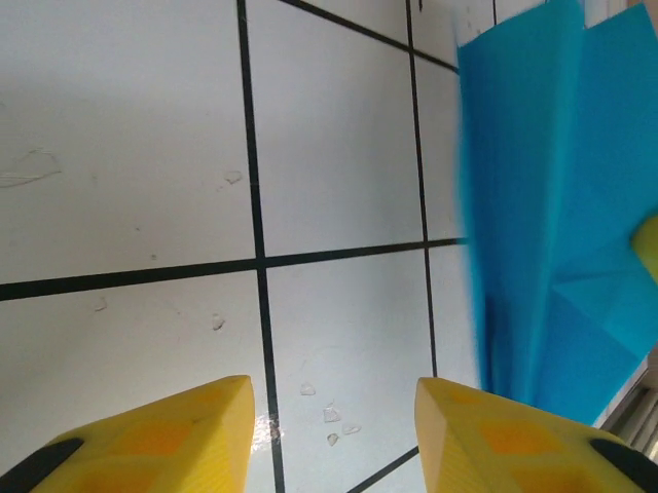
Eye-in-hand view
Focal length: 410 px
[request] Report the depth value at the spot at pixel (291, 477).
[reply] 14.8 cm.
[request] quick check: the spot at pixel (624, 50) or the spot at pixel (448, 438) closer to cam?
[reply] The spot at pixel (448, 438).
[request] What depth does the camera see the spot at pixel (316, 118) at?
[reply] 16.3 cm.
[request] I need the actual distance from the spot at pixel (352, 379) to the spot at pixel (291, 477), not the on-screen one.
[reply] 4.4 cm.
